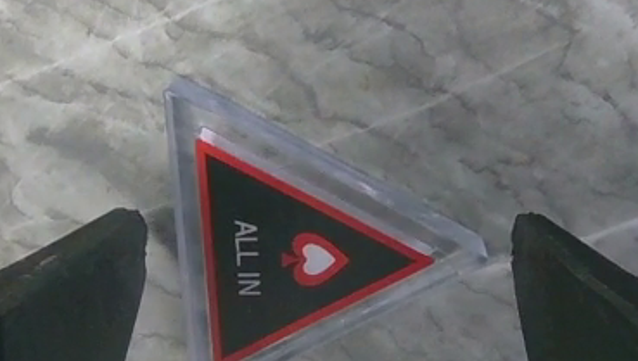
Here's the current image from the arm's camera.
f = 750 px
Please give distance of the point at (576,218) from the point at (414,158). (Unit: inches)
approx 1.5 inches

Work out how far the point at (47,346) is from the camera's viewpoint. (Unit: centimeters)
About 10.8 centimeters from the camera.

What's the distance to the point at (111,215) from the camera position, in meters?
Roughly 0.146 meters.

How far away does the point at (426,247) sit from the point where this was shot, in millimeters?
I'd say 158 millimeters.

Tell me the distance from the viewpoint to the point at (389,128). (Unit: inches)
Looks like 6.0 inches.

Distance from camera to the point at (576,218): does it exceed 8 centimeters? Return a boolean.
true

